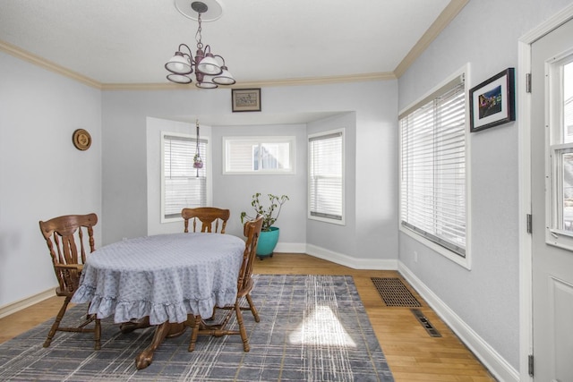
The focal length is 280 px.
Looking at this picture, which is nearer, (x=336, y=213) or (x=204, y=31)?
(x=204, y=31)

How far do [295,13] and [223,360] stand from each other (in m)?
2.74

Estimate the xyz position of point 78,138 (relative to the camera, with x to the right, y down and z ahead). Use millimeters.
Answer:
(-2635, -669, 3500)

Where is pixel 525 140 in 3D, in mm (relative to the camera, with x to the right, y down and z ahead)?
(1291, -270, 1490)

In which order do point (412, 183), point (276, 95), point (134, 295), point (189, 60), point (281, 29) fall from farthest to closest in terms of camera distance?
point (276, 95) → point (412, 183) → point (281, 29) → point (189, 60) → point (134, 295)

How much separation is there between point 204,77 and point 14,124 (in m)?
2.16

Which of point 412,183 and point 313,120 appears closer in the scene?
point 412,183

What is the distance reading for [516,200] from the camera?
5.20 feet

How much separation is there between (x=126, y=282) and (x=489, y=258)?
235 centimetres

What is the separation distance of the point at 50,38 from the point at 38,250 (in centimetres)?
219

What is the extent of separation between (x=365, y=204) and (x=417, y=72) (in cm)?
169

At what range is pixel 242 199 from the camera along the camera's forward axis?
15.5 feet

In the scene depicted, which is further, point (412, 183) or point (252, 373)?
point (412, 183)

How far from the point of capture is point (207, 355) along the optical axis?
6.47 ft

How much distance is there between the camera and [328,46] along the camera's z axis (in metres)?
2.89

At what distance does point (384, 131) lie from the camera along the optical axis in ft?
12.1

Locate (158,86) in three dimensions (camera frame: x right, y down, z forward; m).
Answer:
(-1.85, -1.51, 3.98)

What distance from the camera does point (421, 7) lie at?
2.27m

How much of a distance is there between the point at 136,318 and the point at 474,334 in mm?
2323

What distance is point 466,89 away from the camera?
208 cm

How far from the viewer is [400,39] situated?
278 centimetres

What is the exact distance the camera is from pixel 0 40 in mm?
2641

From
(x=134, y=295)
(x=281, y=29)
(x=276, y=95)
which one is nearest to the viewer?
(x=134, y=295)
